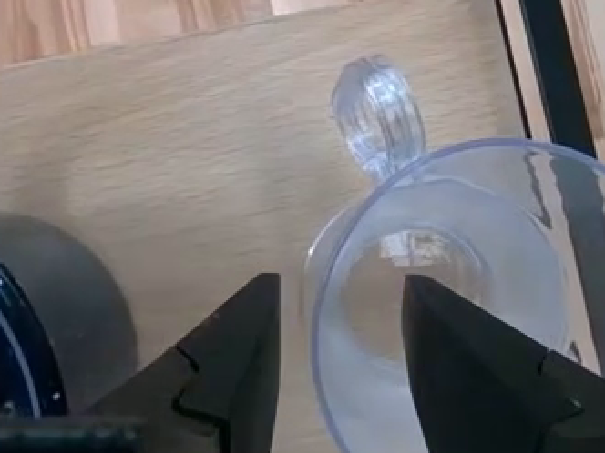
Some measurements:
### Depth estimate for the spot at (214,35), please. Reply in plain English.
It's roughly 19.0 cm from the lens.

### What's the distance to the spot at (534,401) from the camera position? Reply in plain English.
About 6.3 cm.

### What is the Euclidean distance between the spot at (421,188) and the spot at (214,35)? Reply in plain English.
Around 8.3 cm, point to point.

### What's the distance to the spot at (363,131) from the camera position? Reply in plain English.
The depth is 18.9 cm.

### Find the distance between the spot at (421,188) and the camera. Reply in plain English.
Approximately 18.4 cm.

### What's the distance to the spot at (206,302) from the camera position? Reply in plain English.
The depth is 18.7 cm.

